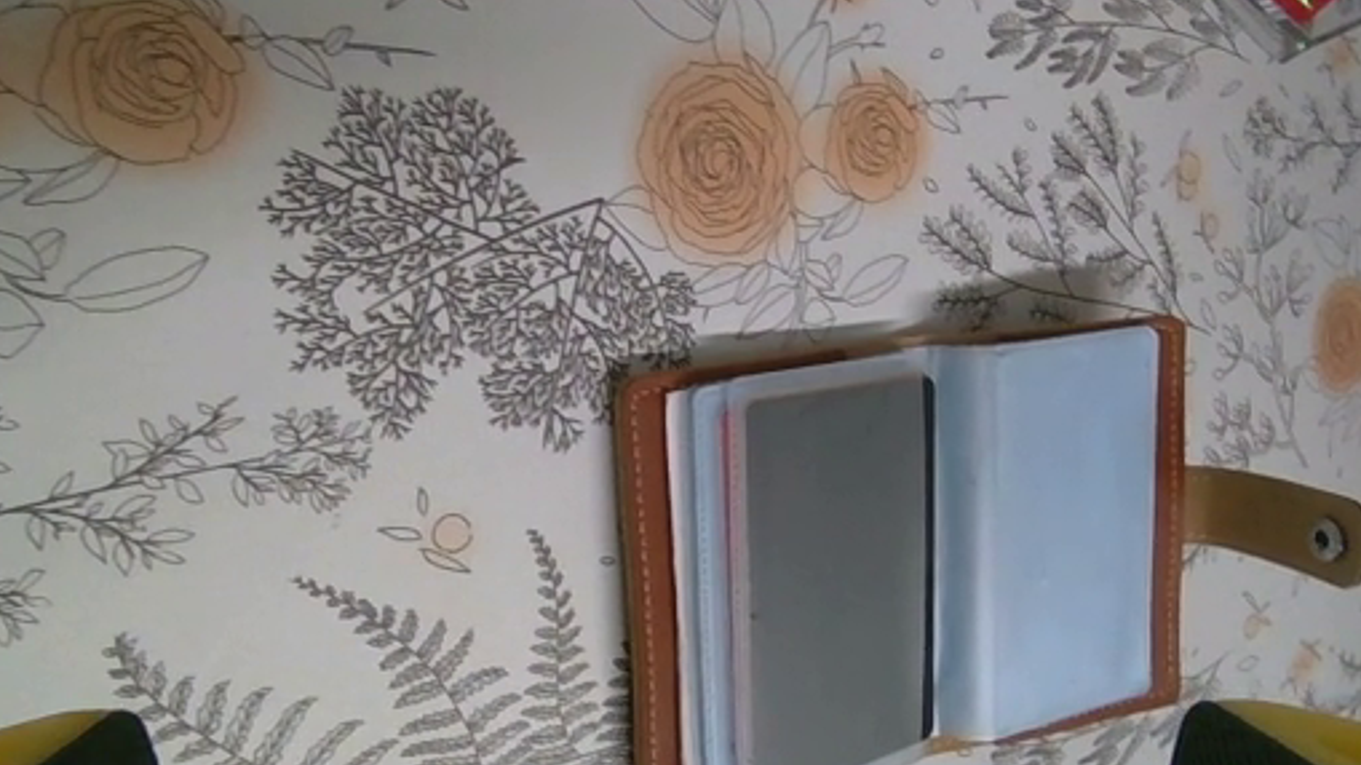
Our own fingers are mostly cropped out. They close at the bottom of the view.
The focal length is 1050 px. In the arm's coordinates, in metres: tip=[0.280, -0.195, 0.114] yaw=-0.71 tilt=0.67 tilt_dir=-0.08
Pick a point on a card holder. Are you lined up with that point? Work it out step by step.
Card holder: at (902, 587)
Spot straight below the gripper: (346, 539)
Offset right in the picture: about 0.119 m
Offset up in the picture: about -0.025 m
Picture right, in the arm's axes = (cos(yaw), sin(yaw)) = (cos(-0.71), sin(-0.71)) = (0.758, -0.652)
Picture up, in the arm's axes = (-sin(yaw), cos(yaw)) = (0.652, 0.758)
Move = offset right * picture right + offset up * picture up = 0.119 * (0.758, -0.652) + (-0.025) * (0.652, 0.758) = (0.074, -0.097) m
New position = tip + move = (0.280, -0.195) + (0.074, -0.097) = (0.354, -0.292) m
Distance to move = sqrt(0.074^2 + (-0.097)^2) = 0.122 m
Lined up (within 0.02 m)? 0.122 >= 0.02, so no
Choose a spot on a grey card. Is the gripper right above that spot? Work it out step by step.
Grey card: at (835, 573)
Spot straight below the gripper: (346, 539)
Offset right in the picture: about 0.099 m
Offset up in the picture: about -0.019 m
Picture right, in the arm's axes = (cos(yaw), sin(yaw)) = (cos(-0.71), sin(-0.71)) = (0.758, -0.652)
Picture up, in the arm's axes = (-sin(yaw), cos(yaw)) = (0.652, 0.758)
Move = offset right * picture right + offset up * picture up = 0.099 * (0.758, -0.652) + (-0.019) * (0.652, 0.758) = (0.063, -0.079) m
New position = tip + move = (0.280, -0.195) + (0.063, -0.079) = (0.343, -0.274) m
Distance to move = sqrt(0.063^2 + (-0.079)^2) = 0.101 m
Lined up (within 0.02 m)? 0.101 >= 0.02, so no
